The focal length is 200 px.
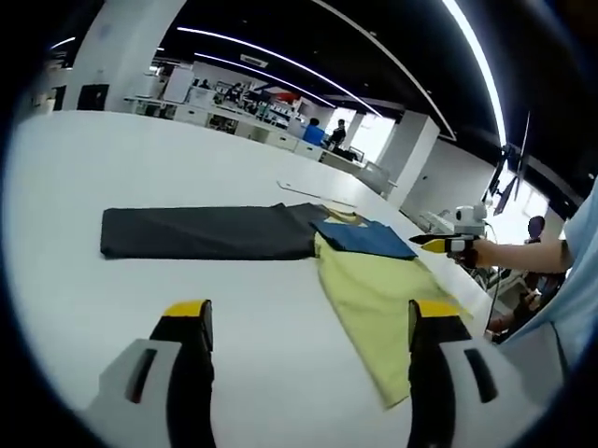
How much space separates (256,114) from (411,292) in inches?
228.92

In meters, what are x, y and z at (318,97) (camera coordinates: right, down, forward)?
(0.330, -4.106, 5.732)

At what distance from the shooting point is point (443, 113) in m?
3.047

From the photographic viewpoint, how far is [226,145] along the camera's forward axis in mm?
656

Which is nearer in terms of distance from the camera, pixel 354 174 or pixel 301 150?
pixel 301 150

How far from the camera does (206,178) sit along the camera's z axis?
36.2 centimetres

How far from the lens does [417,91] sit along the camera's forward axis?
2.812 m

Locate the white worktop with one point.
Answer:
(140, 280)

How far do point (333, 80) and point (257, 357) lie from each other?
18.270ft

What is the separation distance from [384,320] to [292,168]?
0.636 meters

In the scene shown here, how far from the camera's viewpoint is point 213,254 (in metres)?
0.207

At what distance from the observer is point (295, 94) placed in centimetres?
560.0

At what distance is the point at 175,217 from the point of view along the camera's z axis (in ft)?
0.733

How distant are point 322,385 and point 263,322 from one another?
8.2cm

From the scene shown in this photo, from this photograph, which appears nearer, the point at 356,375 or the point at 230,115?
the point at 356,375

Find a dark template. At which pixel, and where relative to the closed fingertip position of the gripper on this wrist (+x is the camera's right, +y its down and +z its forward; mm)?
(202,233), offset (-133, -32, 101)

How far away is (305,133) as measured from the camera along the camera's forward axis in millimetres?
2606

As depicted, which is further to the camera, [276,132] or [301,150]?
[301,150]

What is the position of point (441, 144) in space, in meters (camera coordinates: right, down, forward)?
(3.605, -2.038, 4.163)
